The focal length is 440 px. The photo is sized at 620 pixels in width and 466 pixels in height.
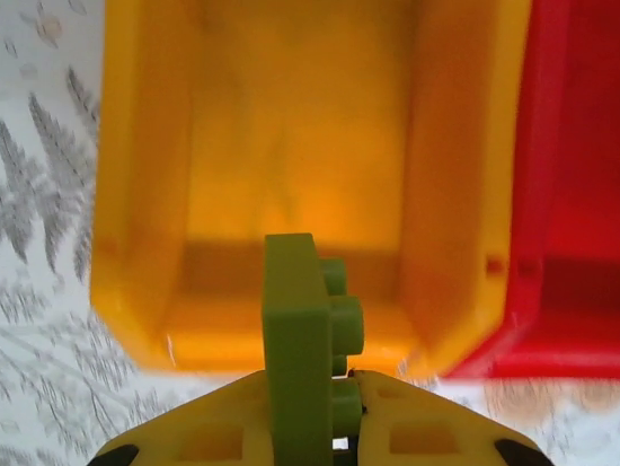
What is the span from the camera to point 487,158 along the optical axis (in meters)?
0.129

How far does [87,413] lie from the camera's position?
20.1 cm

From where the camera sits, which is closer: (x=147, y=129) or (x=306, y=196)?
(x=147, y=129)

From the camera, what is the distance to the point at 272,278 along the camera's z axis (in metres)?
0.068

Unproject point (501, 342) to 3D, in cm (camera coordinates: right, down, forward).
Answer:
(6.1, 3.5, 14.0)

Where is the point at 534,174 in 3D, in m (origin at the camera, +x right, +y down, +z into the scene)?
(0.066, -0.017, 0.129)

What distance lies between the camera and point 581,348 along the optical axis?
17.3 centimetres

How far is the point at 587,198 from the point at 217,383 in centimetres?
19.9

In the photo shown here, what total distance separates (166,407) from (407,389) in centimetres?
16.0

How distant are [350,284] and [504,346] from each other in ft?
0.249

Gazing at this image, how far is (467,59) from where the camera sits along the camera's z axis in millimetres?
143

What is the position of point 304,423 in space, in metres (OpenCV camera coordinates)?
(-0.001, 0.028, 0.063)

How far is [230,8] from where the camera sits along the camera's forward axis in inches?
7.48

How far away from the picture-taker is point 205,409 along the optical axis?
0.240ft

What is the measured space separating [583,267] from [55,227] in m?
0.249

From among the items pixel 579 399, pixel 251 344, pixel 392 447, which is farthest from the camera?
pixel 579 399

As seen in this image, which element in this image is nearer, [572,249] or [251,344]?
[251,344]

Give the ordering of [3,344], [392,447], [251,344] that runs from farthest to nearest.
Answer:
[3,344] > [251,344] > [392,447]

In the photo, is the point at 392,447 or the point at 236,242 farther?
the point at 236,242

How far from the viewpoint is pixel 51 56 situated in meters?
0.188

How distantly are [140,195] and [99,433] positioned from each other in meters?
0.136

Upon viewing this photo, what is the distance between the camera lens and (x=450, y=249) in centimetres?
14.7

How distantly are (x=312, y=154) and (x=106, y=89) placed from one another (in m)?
0.098
